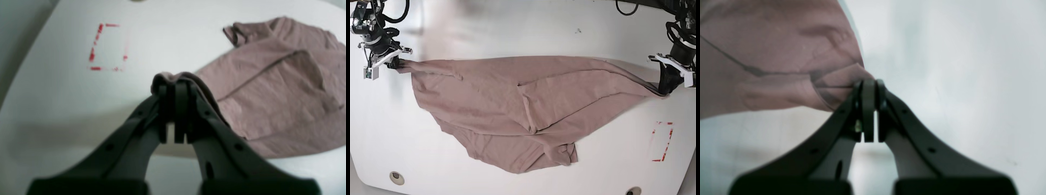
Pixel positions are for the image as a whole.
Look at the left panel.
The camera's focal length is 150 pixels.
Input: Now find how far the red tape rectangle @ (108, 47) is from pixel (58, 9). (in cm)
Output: About 24cm
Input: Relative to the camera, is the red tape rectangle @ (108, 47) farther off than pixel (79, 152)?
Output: Yes
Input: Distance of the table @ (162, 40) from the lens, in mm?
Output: About 370mm
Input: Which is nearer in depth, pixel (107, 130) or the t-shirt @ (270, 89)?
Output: Pixel (107, 130)
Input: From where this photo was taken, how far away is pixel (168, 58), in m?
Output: About 0.34m
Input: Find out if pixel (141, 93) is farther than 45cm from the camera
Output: No
